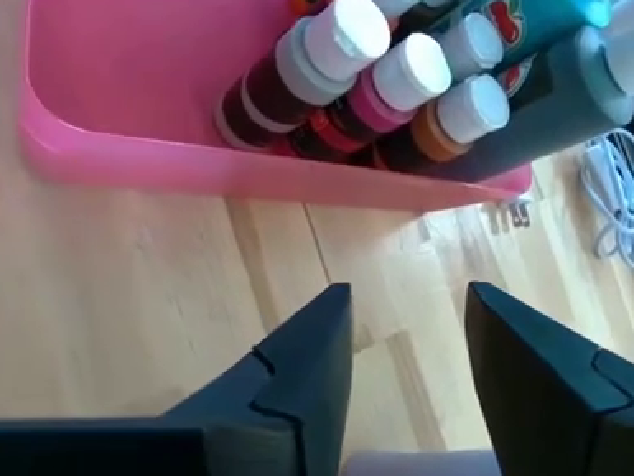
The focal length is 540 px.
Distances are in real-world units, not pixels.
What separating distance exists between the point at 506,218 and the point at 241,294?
22.2cm

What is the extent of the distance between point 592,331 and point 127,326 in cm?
35.8

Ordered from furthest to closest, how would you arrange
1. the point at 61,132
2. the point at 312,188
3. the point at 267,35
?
the point at 267,35 → the point at 312,188 → the point at 61,132

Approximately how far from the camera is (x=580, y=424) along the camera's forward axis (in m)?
0.060

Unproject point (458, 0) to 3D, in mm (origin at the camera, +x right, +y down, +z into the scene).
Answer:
(71, -119, 259)

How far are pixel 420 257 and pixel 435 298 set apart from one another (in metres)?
0.027

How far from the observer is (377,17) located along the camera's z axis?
202 millimetres

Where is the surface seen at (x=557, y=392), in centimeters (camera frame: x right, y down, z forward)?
(3.0, 1.9, 6.5)

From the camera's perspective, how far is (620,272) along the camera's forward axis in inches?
18.40

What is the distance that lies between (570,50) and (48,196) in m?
0.227

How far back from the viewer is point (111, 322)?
22.2 centimetres

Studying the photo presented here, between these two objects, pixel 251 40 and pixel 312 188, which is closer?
pixel 312 188

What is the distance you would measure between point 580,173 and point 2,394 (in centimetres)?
44.9

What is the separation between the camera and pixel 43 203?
0.718 feet

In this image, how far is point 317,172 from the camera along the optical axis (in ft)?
0.739

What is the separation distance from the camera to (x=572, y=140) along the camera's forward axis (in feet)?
0.790

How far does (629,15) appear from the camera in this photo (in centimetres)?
34.1

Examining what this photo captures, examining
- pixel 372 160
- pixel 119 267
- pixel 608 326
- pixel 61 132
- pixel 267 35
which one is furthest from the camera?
pixel 608 326

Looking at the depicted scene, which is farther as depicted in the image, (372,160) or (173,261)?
(372,160)

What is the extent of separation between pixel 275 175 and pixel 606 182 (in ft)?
1.140

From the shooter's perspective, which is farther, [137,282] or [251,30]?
[251,30]

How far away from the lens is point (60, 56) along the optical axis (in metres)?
0.235

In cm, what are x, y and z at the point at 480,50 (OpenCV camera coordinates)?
(7.6, -8.7, 23.9)
